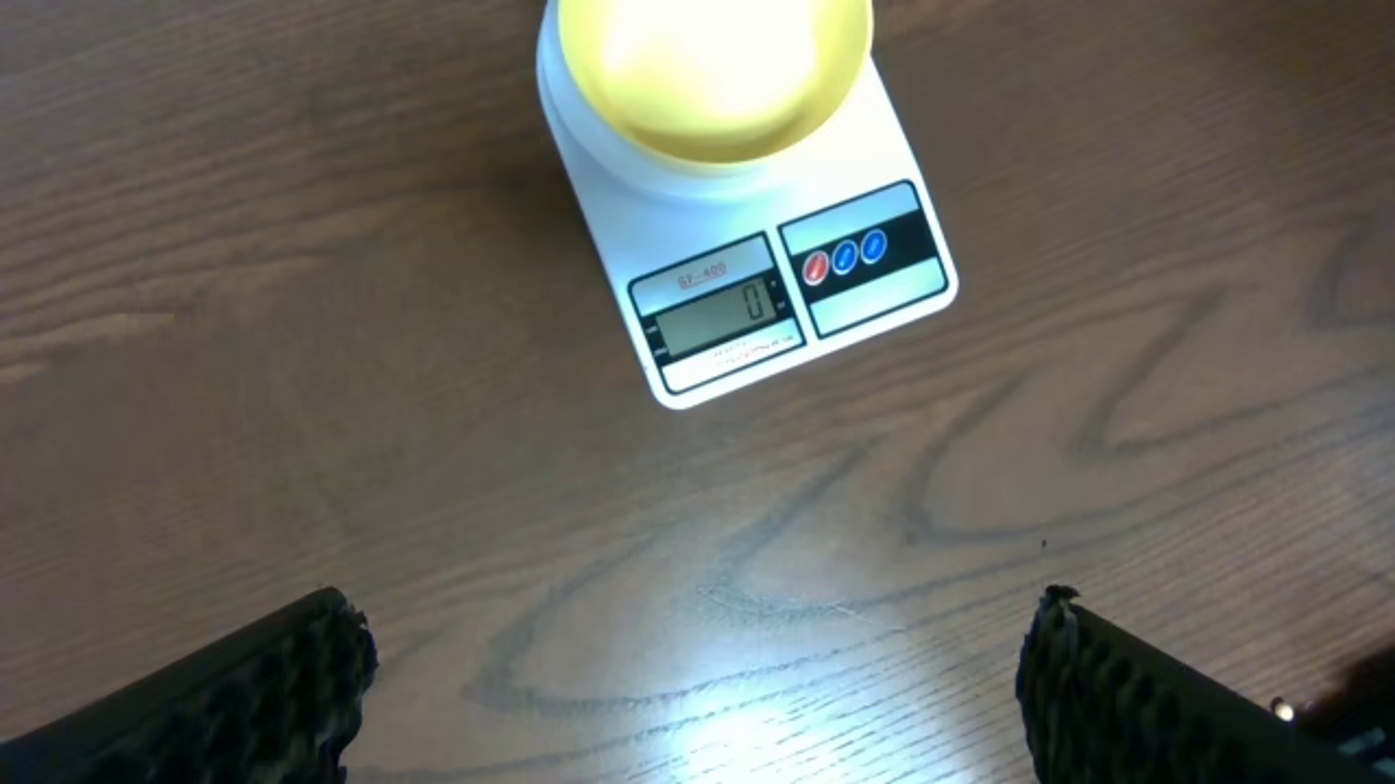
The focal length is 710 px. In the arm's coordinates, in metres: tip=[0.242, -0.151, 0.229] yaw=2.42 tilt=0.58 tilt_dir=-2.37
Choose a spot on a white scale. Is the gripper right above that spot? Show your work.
White scale: pixel (777, 260)
Where the gripper would land: (675, 525)
Offset right in the image ≈ 0.044 m
Offset up in the image ≈ 0.120 m
Image right, in the arm's axes = (cos(yaw), sin(yaw)) = (cos(2.42), sin(2.42)) = (-0.751, 0.661)
Image up, in the arm's axes = (-sin(yaw), cos(yaw)) = (-0.661, -0.751)
Move = offset right × image right + offset up × image up = 0.044 × (-0.751, 0.661) + 0.120 × (-0.661, -0.751) = (-0.112, -0.061) m
Goal = tip + move = (0.242, -0.151) + (-0.112, -0.061) = (0.130, -0.212) m
Distance to move = √((-0.112)² + (-0.061)²) = 0.128 m
Lined up (within 0.02 m)? 0.128 ≥ 0.02, so no
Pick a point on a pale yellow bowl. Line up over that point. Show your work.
Pale yellow bowl: pixel (713, 77)
Where the gripper would land: (675, 525)
Offset right in the image ≈ 0.013 m
Offset up in the image ≈ 0.194 m
Image right, in the arm's axes = (cos(yaw), sin(yaw)) = (cos(2.42), sin(2.42)) = (-0.751, 0.661)
Image up, in the arm's axes = (-sin(yaw), cos(yaw)) = (-0.661, -0.751)
Move = offset right × image right + offset up × image up = 0.013 × (-0.751, 0.661) + 0.194 × (-0.661, -0.751) = (-0.138, -0.137) m
Goal = tip + move = (0.242, -0.151) + (-0.138, -0.137) = (0.104, -0.288) m
Distance to move = √((-0.138)² + (-0.137)²) = 0.194 m
Lined up before moving (within 0.02 m)? 0.194 ≥ 0.02, so no
